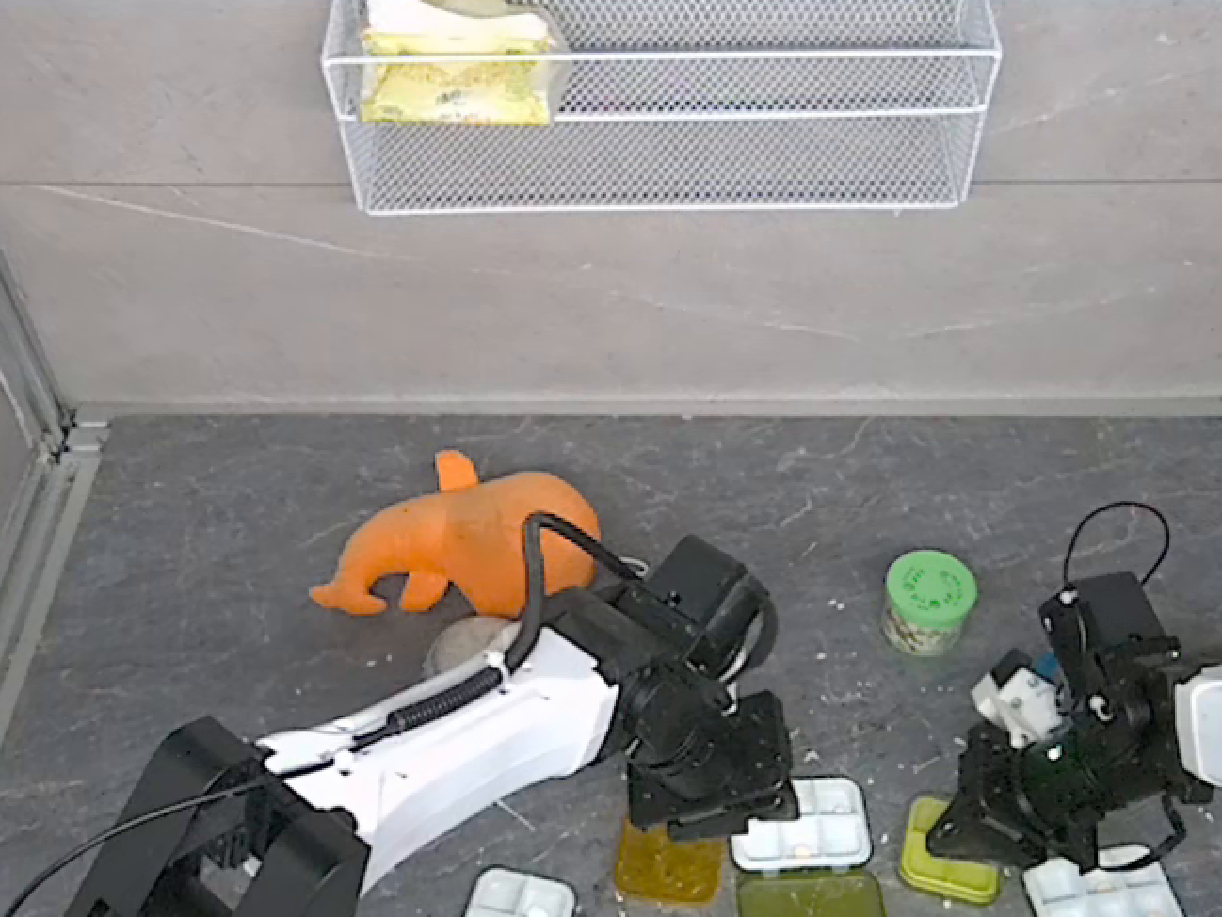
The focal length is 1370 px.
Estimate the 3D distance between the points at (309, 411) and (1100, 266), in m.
0.70
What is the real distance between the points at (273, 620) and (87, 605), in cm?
15.6
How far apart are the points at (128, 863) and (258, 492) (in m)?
0.69
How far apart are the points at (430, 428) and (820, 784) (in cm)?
48.2
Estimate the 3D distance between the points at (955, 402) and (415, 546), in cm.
52.2
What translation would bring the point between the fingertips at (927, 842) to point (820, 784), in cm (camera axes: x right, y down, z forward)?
-6.8, -3.2, 4.3
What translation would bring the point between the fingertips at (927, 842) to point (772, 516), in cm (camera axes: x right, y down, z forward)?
-8.3, -22.5, 21.9
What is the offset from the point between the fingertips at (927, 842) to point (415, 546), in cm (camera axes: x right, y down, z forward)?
-37.3, -20.0, 14.3
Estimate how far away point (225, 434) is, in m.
1.22
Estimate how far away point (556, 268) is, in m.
1.15
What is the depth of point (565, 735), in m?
0.63
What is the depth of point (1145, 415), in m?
1.24
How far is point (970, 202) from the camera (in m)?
0.96
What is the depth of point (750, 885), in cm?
93.7
